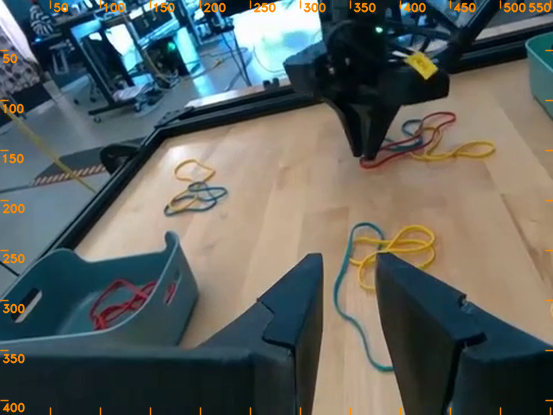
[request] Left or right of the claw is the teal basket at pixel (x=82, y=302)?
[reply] left
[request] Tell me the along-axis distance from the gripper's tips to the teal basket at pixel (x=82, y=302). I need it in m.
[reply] ~0.214 m
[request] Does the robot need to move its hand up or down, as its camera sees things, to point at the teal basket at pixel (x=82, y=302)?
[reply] down
